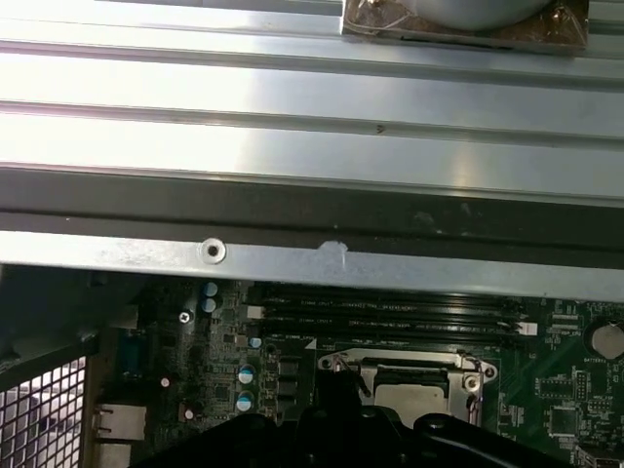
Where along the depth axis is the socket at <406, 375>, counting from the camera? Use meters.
0.215 metres

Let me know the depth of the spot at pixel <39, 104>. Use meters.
0.247 metres

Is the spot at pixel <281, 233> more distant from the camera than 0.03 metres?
Yes

